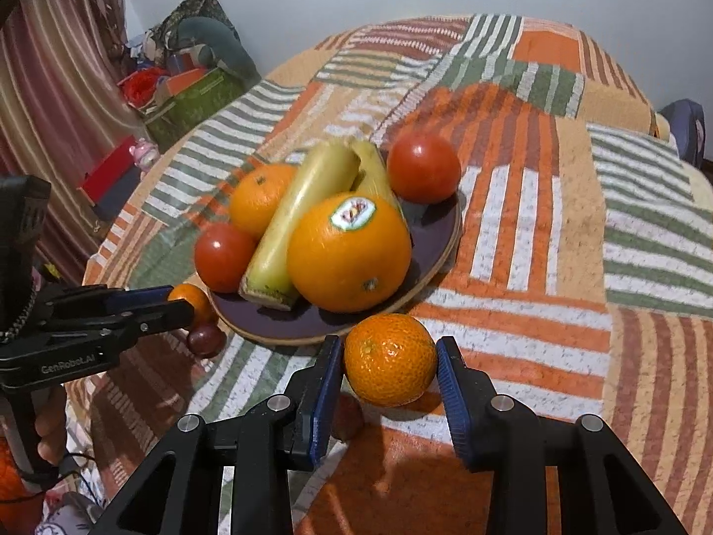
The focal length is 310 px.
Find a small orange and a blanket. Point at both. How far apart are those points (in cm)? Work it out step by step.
Small orange: at (389, 351), depth ≈ 10.6 cm
Blanket: at (594, 286), depth ≈ 15.7 cm
Gap across the image ≈ 12.9 cm
Depth gap = 15.7 − 10.6 = 5.1 cm
Total distance = √(gap across the image² + depth gap²) = √(12.9² + 5.1²) = 13.9 cm
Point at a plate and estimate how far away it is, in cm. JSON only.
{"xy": [435, 226], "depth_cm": 19.3}
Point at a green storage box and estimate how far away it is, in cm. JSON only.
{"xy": [218, 87], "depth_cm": 117.0}
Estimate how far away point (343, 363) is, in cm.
11.3
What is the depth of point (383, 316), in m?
0.118
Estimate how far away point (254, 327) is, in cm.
16.9
